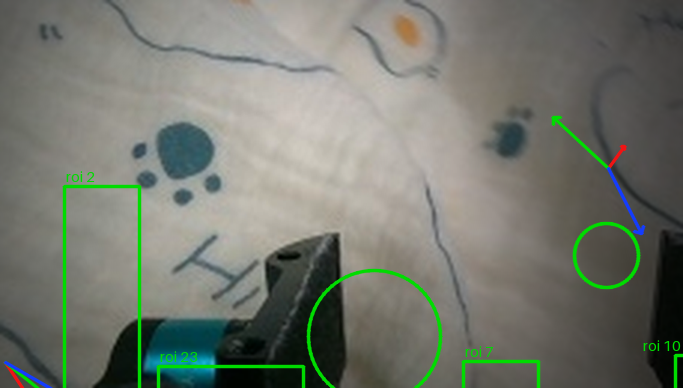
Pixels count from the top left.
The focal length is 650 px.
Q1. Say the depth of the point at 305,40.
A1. I'd say 20.5 centimeters.

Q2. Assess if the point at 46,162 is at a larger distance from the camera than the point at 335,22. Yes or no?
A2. No.

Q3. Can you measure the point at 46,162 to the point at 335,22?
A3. The distance is about 9.9 centimeters.

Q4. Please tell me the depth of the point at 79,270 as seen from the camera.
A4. 13.2 centimeters, roughly.

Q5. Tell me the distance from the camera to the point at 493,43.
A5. Around 19.2 centimeters.

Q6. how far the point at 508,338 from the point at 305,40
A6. I'd say 11.3 centimeters.

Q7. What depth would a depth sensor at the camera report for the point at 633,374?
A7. Its depth is about 13.0 centimeters.

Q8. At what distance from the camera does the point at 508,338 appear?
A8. Its depth is about 13.7 centimeters.

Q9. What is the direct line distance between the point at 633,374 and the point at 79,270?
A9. Just about 11.5 centimeters.

